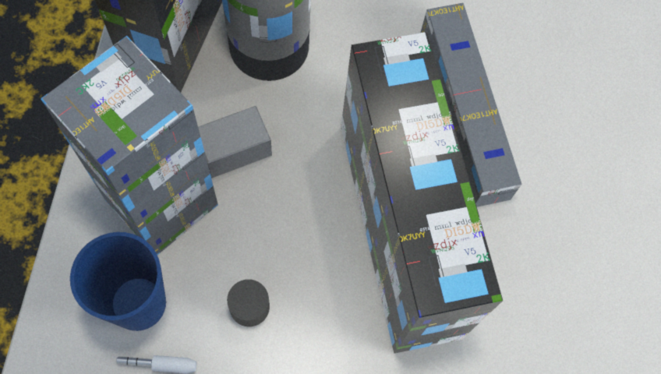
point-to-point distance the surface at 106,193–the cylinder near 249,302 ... 0.144 m
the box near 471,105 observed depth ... 0.757 m
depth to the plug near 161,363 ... 0.700 m
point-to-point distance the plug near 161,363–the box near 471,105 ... 0.343 m
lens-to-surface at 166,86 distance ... 0.570 m
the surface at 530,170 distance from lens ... 0.785 m
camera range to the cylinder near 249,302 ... 0.704 m
